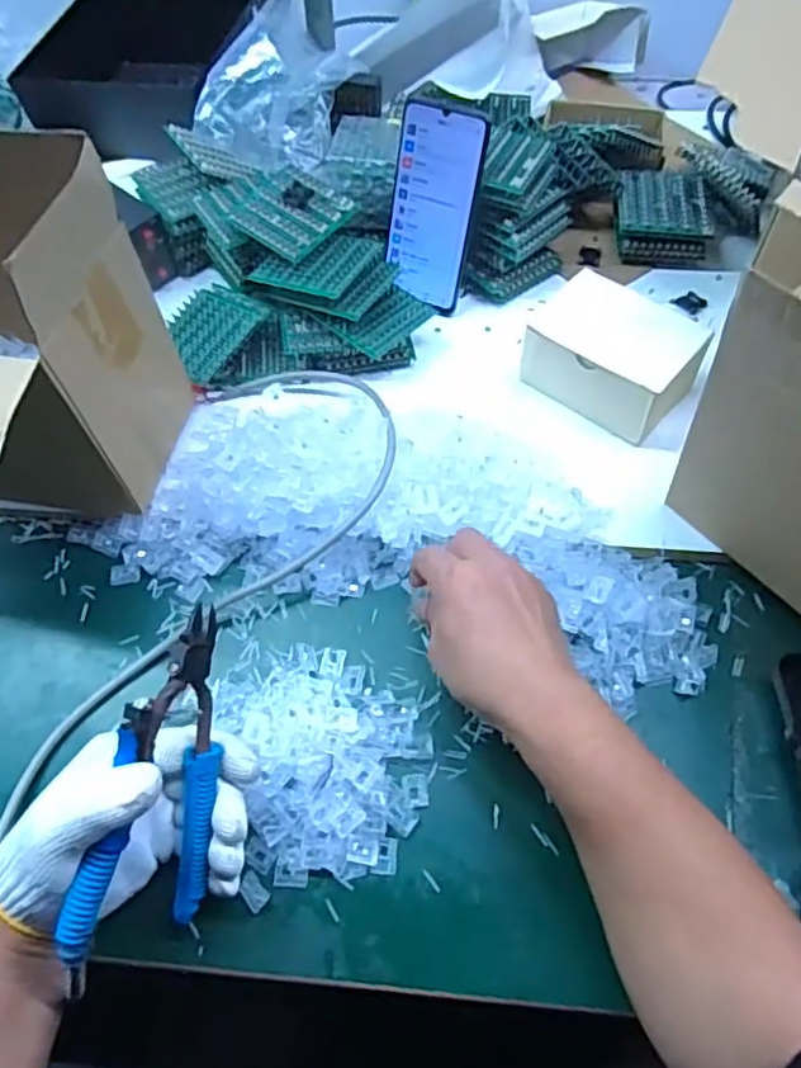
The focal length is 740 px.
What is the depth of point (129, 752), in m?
0.401
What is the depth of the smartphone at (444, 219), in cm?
64.4
